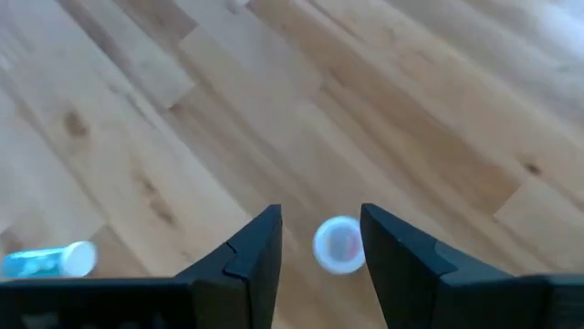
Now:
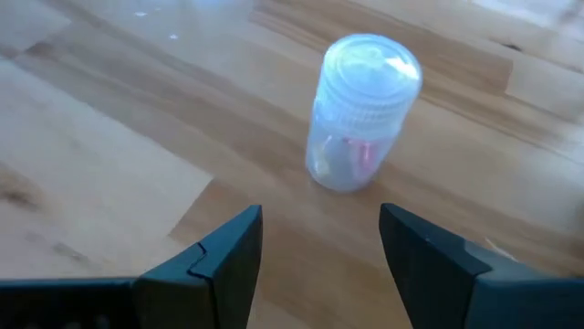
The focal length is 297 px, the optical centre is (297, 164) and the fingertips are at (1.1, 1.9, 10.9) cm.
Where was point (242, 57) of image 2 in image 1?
[300, 140]
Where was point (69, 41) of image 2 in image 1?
[191, 104]
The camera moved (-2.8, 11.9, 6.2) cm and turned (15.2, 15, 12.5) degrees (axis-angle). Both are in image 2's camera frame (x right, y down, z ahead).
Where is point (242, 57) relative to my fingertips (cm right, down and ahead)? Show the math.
In image 1: (300, 140)
Lens distortion: small
Corrected for the turn = (300, 140) rotated by (-15.2, -15, -12.5) degrees = (224, 229)
Parallax in y = 229 - 57 = 172 px
Pixels from centre = 229 - 164 = 65 px
Depth = (focal length · move down - pixels from centre · move ahead) / parallax = (297 · 11.9 - 65 · 6.2) / 172 = (3534.3 - 403) / 172 = 3131.3 / 172 = 18.2 cm
Right of the camera = (x - centre x) · depth / focal length = (242 - 297) · 18.2 / 297 = -3.4 cm
Down from the camera = (y - centre y) · depth / focal length = (57 - 164) · 18.2 / 297 = -6.6 cm
Offset = (right, down, depth) - fingertips = (-3.4, -6.6, 18.2) - (1.1, 1.9, 10.9) = (-4.5, -8.5, 7.3) cm
Is that point where the fingertips would close? no
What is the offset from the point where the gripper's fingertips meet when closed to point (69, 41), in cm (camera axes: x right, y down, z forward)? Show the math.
In image 1: (191, 104)
Lens distortion: small
Corrected for the turn = (191, 104) rotated by (-15.2, -15, -12.5) degrees = (90, 218)
Parallax in y = 218 - 41 = 177 px
Pixels from centre = 218 - 164 = 54 px
Depth = (focal length · move down - pixels from centre · move ahead) / parallax = (297 · 11.9 - 54 · 6.2) / 177 = (3534.3 - 334.8) / 177 = 3199.5 / 177 = 18.1 cm
Right of the camera ≈ -14.1 cm
Down from the camera ≈ -7.6 cm
Offset = (right, down, depth) - fingertips = (-14.1, -7.6, 18.1) - (1.1, 1.9, 10.9) = (-15.2, -9.5, 7.2) cm
Is that point where the fingertips would close? no
